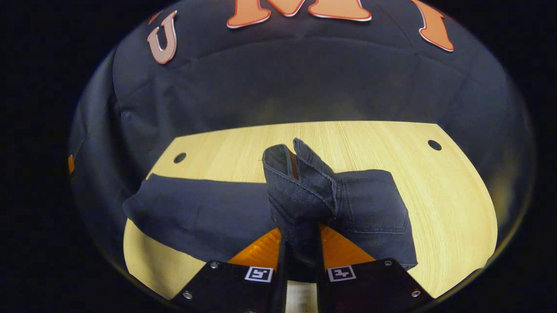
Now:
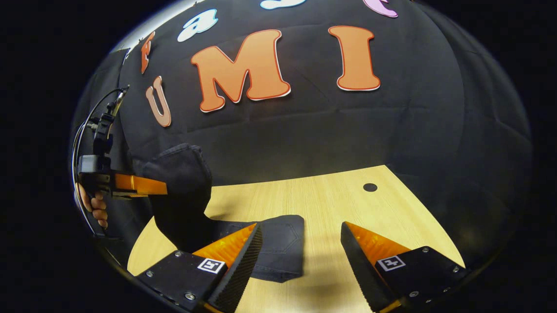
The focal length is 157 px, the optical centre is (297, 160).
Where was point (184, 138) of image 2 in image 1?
[190, 67]
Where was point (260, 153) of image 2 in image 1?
[310, 83]
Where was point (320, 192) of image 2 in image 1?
[385, 143]
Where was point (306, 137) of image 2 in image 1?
[377, 72]
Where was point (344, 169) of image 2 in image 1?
[402, 121]
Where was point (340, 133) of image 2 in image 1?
[413, 79]
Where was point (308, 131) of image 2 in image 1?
[380, 66]
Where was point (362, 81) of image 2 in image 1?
[440, 40]
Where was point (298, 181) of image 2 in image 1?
[352, 126]
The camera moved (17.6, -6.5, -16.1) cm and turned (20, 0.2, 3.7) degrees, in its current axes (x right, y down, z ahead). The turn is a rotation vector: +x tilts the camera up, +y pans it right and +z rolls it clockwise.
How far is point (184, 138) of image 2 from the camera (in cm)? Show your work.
Match in image 1: (190, 67)
Lens distortion: too large to triangulate
Depth ~ 59.2 cm
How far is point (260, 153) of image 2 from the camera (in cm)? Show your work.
Match in image 1: (310, 83)
Lens distortion: too large to triangulate
Depth ~ 62.4 cm
